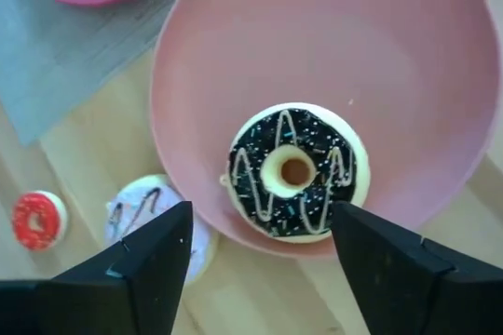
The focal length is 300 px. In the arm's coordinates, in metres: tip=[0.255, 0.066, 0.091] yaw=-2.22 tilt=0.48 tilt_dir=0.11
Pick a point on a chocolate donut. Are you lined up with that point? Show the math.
Chocolate donut: pixel (295, 172)
Spot straight below the gripper: (299, 198)
Error right in the image ≈ -0.004 m
Error up in the image ≈ 0.015 m
Image right, in the arm's axes = (cos(yaw), sin(yaw)) = (cos(-2.22), sin(-2.22)) = (-0.605, -0.797)
Image up, in the arm's axes = (-sin(yaw), cos(yaw)) = (0.797, -0.605)
Move = error right * image right + error up * image up = -0.004 * (-0.605, -0.797) + 0.015 * (0.797, -0.605) = (0.014, -0.006) m
Goal = tip + move = (0.255, 0.066) + (0.014, -0.006) = (0.269, 0.060) m
Distance to move = sqrt(0.014^2 + (-0.006)^2) = 0.015 m
Lined up (within 0.02 m)? 0.015 < 0.02, so yes
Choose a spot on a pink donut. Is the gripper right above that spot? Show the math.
Pink donut: pixel (142, 208)
Spot straight below the gripper: (299, 198)
Error right in the image ≈ -0.107 m
Error up in the image ≈ -0.012 m
Image right, in the arm's axes = (cos(yaw), sin(yaw)) = (cos(-2.22), sin(-2.22)) = (-0.605, -0.797)
Image up, in the arm's axes = (-sin(yaw), cos(yaw)) = (0.797, -0.605)
Move = error right * image right + error up * image up = -0.107 * (-0.605, -0.797) + (-0.012) * (0.797, -0.605) = (0.055, 0.093) m
Goal = tip + move = (0.255, 0.066) + (0.055, 0.093) = (0.310, 0.159) m
Distance to move = sqrt(0.055^2 + 0.093^2) = 0.108 m
Lined up (within 0.02 m)? 0.108 >= 0.02, so no
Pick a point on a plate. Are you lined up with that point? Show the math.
Plate: pixel (409, 111)
Spot straight below the gripper: (299, 198)
Error right in the image ≈ 0.061 m
Error up in the image ≈ 0.051 m
Image right, in the arm's axes = (cos(yaw), sin(yaw)) = (cos(-2.22), sin(-2.22)) = (-0.605, -0.797)
Image up, in the arm's axes = (-sin(yaw), cos(yaw)) = (0.797, -0.605)
Move = error right * image right + error up * image up = 0.061 * (-0.605, -0.797) + 0.051 * (0.797, -0.605) = (0.004, -0.079) m
Goal = tip + move = (0.255, 0.066) + (0.004, -0.079) = (0.259, -0.013) m
Distance to move = sqrt(0.004^2 + (-0.079)^2) = 0.079 m
Lined up (within 0.02 m)? 0.079 >= 0.02, so no
